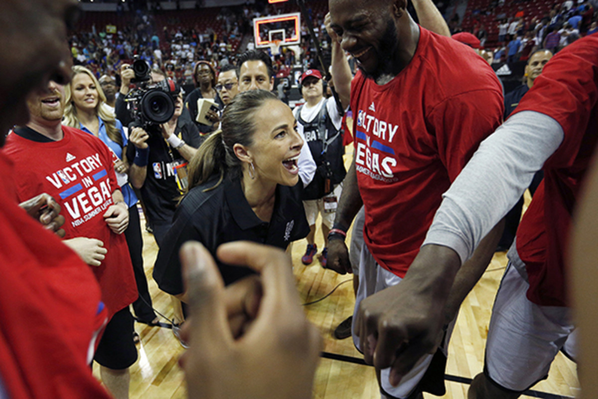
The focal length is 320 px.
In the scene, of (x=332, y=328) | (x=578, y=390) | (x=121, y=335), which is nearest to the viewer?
(x=578, y=390)

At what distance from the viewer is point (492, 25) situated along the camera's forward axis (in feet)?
49.0

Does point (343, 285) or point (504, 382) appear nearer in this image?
point (504, 382)

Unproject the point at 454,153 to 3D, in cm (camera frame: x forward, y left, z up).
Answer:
(110, -54, 16)

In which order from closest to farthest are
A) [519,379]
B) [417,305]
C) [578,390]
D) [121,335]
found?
[578,390]
[417,305]
[519,379]
[121,335]

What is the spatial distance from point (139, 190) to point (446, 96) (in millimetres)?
2325

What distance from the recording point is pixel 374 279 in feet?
5.91

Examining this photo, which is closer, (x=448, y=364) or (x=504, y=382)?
(x=504, y=382)

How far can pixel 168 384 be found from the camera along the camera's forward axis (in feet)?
6.95

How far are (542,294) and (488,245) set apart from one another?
1.38 ft

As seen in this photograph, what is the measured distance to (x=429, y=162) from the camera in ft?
4.16

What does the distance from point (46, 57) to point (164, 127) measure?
2.17 metres

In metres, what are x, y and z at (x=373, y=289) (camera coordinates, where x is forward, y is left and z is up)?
(1.80, -0.42, -0.51)

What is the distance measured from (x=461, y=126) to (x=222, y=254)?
3.22 feet

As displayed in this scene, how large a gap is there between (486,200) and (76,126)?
2.60m

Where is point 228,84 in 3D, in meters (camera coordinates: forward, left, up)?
(3.53, 0.79, 1.29)

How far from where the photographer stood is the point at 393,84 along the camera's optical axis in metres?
1.31

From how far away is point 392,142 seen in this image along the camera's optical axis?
1.33m

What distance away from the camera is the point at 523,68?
8.80 meters

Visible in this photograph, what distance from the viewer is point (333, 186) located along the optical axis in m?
3.06

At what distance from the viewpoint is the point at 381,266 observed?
1590 mm

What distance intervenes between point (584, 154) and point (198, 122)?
3.16m

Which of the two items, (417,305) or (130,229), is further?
(130,229)
